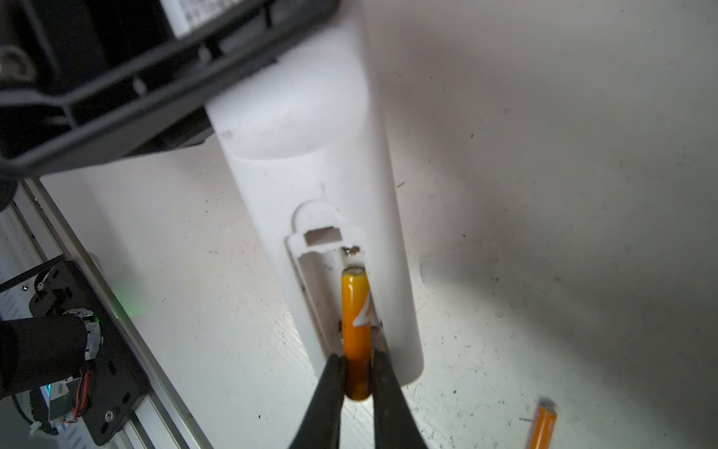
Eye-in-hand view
Need to know how long the orange battery @ <355, 283> is before moving on.
4.4 cm

Quick one: depth of the orange battery @ <355, 283>?
8.4 cm

